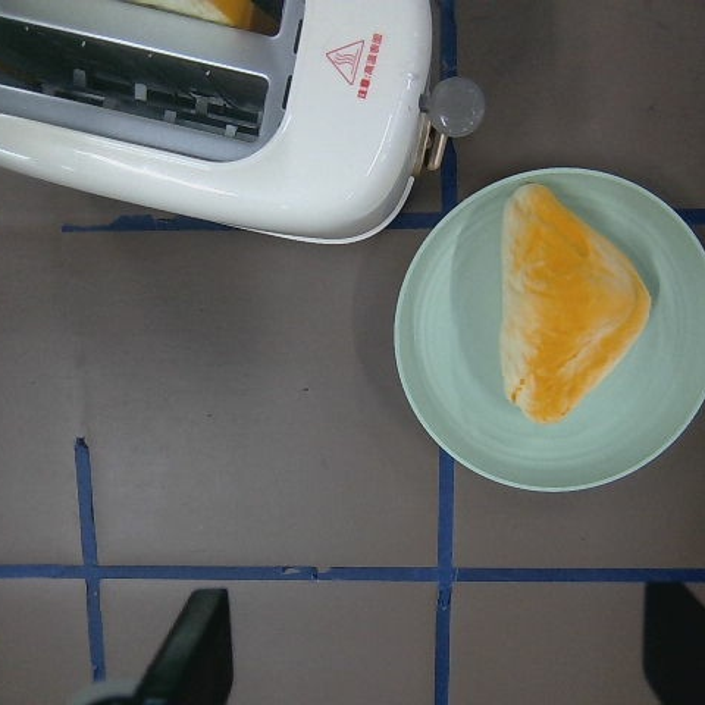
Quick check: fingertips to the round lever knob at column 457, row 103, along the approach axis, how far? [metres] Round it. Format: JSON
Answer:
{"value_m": 0.14}
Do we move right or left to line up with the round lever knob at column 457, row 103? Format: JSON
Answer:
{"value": "right"}
